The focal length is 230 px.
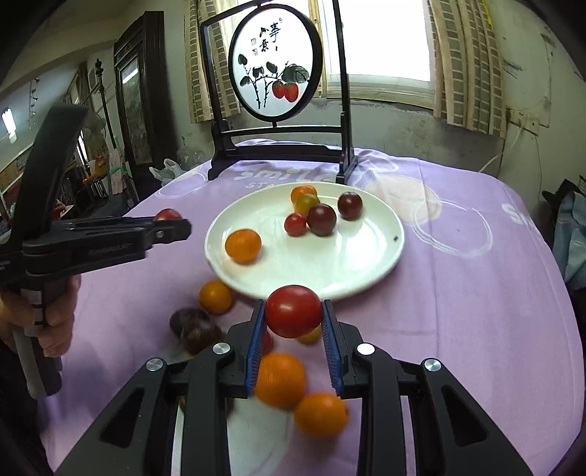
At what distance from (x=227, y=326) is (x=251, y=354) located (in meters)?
0.15

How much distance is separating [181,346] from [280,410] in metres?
0.12

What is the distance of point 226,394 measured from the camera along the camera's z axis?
0.06 m

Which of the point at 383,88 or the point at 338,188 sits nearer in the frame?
the point at 338,188

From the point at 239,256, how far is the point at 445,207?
341 millimetres

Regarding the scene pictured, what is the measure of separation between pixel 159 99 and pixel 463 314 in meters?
1.81

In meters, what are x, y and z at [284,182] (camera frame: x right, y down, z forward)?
(-0.019, -0.135, 0.444)

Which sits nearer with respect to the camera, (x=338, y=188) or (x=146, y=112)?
(x=338, y=188)

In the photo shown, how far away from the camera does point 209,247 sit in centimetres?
26.6

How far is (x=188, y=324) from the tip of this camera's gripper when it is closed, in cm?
11.4

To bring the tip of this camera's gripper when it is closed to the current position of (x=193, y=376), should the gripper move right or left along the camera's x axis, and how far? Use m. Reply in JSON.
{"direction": "left", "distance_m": 0.033}

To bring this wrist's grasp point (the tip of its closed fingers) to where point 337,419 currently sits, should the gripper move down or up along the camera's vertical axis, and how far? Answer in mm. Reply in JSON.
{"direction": "down", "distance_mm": 76}

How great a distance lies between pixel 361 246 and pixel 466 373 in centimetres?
19.9

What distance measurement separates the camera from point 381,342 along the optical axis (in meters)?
0.19

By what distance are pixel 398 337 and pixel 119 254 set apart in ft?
0.75

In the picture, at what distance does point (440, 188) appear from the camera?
14.47 inches

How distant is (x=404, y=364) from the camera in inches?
2.76

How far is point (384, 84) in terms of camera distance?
0.76 metres

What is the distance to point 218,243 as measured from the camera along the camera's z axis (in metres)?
0.29

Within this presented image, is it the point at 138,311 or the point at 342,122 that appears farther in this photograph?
the point at 342,122

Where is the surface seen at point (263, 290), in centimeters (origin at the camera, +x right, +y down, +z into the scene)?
(-3.3, 4.4, 24.1)

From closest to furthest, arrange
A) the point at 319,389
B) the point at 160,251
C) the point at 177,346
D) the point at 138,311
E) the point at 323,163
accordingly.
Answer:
the point at 319,389 → the point at 177,346 → the point at 138,311 → the point at 160,251 → the point at 323,163

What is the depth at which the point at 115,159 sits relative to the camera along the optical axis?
4.248 ft

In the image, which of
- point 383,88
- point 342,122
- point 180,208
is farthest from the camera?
point 383,88

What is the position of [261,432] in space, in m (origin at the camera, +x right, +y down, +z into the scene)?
(-0.026, 0.145, 0.134)

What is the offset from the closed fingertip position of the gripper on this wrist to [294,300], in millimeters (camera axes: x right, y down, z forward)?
(-1, -12, -22)

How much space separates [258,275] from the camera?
259 millimetres
